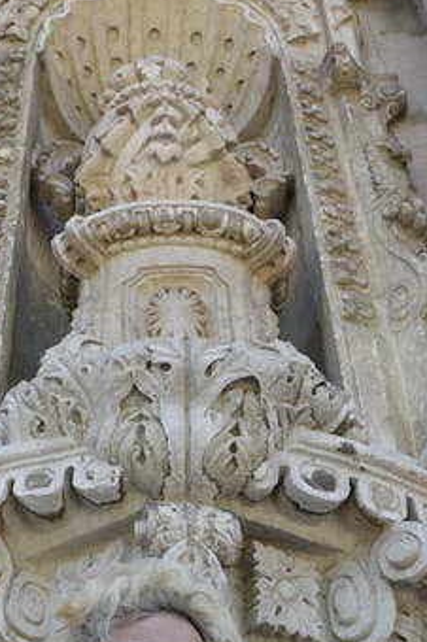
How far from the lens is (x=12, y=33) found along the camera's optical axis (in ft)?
24.0

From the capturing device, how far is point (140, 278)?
530cm

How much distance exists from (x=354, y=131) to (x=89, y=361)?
287 centimetres

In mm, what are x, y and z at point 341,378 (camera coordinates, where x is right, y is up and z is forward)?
(474, -216, 5086)

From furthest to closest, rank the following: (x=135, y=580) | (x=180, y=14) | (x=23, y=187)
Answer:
(x=180, y=14) > (x=23, y=187) > (x=135, y=580)

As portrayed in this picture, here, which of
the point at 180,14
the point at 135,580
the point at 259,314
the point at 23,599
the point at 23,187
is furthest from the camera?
the point at 180,14

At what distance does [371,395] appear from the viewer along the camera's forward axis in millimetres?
4982

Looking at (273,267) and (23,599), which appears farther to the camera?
(273,267)

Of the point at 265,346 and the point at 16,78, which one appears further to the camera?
the point at 16,78

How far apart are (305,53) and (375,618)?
4.20 m

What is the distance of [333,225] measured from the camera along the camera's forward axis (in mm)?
5925

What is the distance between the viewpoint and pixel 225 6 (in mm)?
7612

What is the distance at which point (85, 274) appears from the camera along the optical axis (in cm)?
540

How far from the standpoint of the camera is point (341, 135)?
665 cm

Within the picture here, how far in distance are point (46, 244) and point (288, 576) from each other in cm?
310

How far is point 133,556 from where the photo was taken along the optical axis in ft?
12.4

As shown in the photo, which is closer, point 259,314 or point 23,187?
point 259,314

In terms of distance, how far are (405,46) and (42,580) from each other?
190 inches

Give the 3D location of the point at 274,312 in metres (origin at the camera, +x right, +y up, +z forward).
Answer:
(0.25, 0.03, 5.67)

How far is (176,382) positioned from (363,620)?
2.84 feet

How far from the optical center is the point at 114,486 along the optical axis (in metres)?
3.78

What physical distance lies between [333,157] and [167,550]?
327 cm

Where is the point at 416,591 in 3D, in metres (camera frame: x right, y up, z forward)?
(0.58, -0.77, 3.85)
